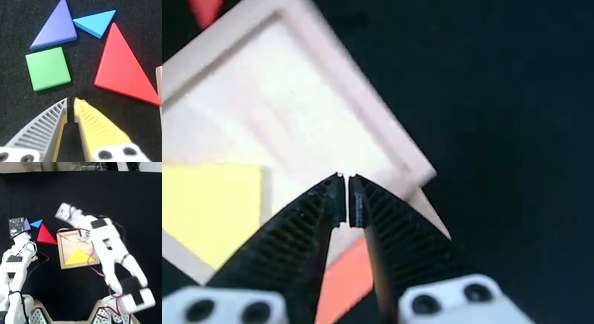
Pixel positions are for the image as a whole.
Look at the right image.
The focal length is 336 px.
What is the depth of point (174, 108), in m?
0.145
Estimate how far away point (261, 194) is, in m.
0.160
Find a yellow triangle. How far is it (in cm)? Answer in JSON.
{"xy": [203, 207], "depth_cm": 15.5}
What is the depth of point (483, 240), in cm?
19.9
